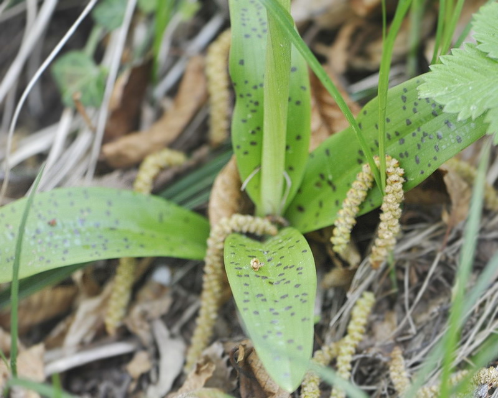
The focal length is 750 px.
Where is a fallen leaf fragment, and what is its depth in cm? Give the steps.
Location: (163, 125)
Endpoints: (113, 166), (204, 79)
Size in pixels = sqrt((204 - 113)^2 + (166 - 79)^2) = 126 px
Actual size: about 5.5 cm
Distance from the camera = focal length * actual size / size in pixels = 750 * 5.5 / 126 = 32.7 cm
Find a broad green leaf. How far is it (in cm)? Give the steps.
Location: (404, 143)
Endpoints: (284, 216), (480, 117)
Size in pixels = sqrt((480 - 284)^2 + (216 - 117)^2) = 220 px
Actual size: about 6.8 cm
Distance from the camera = focal length * actual size / size in pixels = 750 * 6.8 / 220 = 23.2 cm
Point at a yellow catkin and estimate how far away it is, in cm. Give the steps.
Location: (130, 263)
Endpoints: (108, 333), (162, 150)
Size in pixels = sqrt((162 - 108)^2 + (333 - 150)^2) = 191 px
Actual size: about 7.4 cm
Distance from the camera = focal length * actual size / size in pixels = 750 * 7.4 / 191 = 29.1 cm
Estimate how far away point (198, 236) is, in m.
0.27
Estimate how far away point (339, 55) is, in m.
0.33
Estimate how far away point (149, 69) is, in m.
0.34
